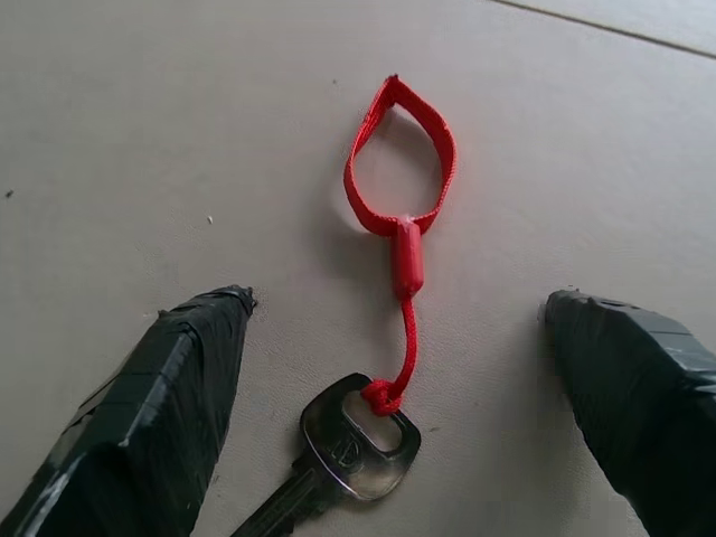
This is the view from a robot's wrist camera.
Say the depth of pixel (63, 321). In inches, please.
4.1 inches
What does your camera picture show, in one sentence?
It shows a key with a red looped strap lying on a pale surface between my two black gripper fingers.
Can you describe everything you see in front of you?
A metal key lies on a pale, smooth surface, tied to a red cord with a red strap loop at the other end. My two gripper fingers, wrapped in black material, reach in from the left and right. A thin dark line crosses the surface in the upper right corner.
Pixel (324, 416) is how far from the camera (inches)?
3.7 inches
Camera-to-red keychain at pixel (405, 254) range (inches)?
4.0 inches
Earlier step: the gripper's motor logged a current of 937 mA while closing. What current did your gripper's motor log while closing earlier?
It logged 937 mA.
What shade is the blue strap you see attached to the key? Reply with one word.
Red
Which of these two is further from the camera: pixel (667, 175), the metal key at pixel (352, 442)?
pixel (667, 175)
